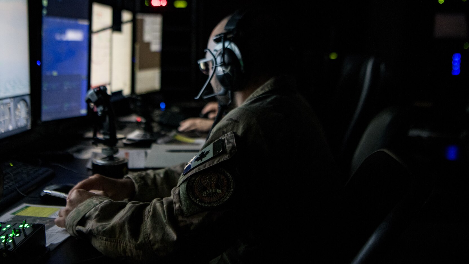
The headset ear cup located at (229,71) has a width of 6 cm.
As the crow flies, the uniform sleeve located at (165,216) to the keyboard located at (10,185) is 55 cm.
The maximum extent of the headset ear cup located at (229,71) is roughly 11 cm.
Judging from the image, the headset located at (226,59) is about 22 cm long.
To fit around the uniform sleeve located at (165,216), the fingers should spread 19 cm.
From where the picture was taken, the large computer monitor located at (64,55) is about 196 cm away.
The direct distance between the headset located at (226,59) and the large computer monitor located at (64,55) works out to 88 cm.
